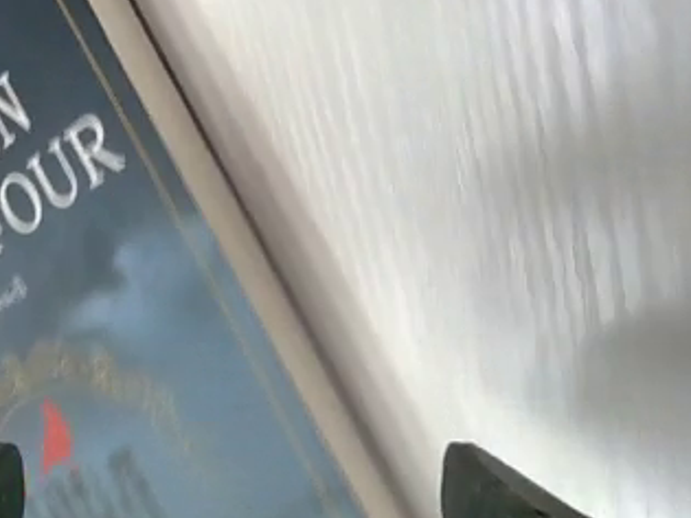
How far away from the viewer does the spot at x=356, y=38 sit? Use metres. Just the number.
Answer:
0.157
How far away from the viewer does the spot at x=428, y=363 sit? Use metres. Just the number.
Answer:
0.176
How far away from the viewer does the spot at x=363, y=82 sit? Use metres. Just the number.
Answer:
0.160
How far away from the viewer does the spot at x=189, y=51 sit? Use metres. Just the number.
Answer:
0.190
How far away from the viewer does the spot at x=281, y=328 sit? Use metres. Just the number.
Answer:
0.183
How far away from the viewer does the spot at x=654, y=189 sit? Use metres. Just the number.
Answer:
0.130
